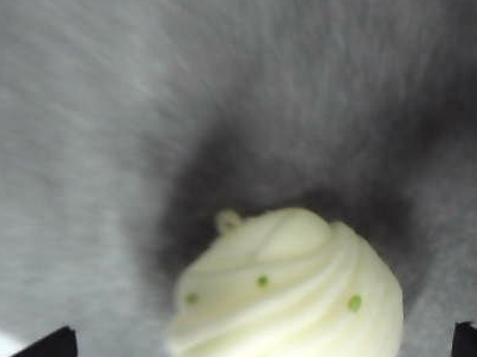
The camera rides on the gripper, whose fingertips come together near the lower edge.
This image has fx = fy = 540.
(1) What tool-frame translation puts the tip on the ribbed bun?
Solution: right by 0.4 centimetres, up by 0.7 centimetres, back by 0.1 centimetres
